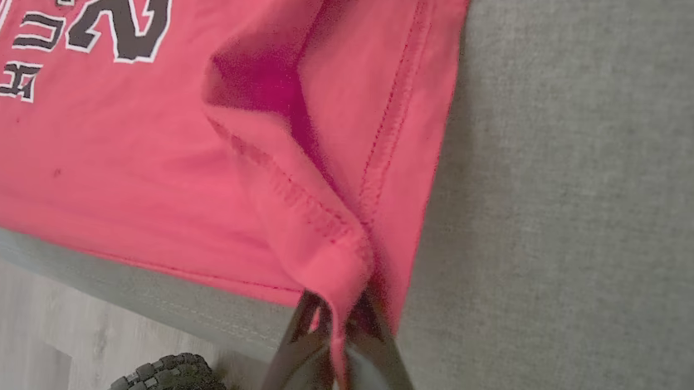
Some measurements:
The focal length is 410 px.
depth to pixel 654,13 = 10.6cm
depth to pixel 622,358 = 11.1cm
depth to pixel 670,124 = 10.4cm
